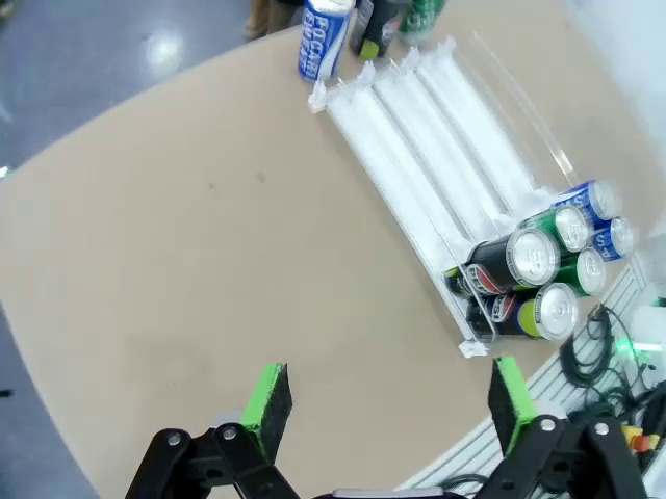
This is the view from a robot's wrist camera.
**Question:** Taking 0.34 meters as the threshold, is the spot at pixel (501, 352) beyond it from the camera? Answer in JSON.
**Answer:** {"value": true}

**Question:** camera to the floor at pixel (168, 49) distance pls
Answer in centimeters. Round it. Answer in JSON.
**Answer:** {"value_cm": 141}

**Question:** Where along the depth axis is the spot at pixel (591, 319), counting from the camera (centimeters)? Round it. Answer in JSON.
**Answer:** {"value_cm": 66}

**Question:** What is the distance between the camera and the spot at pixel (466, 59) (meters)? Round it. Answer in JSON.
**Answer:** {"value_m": 0.51}

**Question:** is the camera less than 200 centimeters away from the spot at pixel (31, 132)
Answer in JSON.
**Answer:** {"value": true}

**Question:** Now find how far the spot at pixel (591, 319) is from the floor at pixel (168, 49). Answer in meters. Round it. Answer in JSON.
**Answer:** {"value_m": 1.88}

